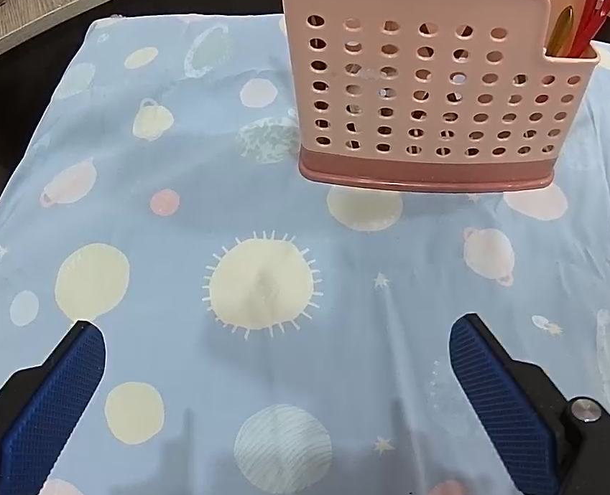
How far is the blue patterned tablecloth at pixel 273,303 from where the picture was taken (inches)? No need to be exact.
About 10 in.
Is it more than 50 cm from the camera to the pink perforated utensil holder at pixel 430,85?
No.
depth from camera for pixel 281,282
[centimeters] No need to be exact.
It's roughly 26 cm from the lens.
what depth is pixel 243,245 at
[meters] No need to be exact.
0.27 m or so.
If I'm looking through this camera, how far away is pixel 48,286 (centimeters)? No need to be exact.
It's roughly 26 cm from the lens.
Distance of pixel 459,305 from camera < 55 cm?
Yes.
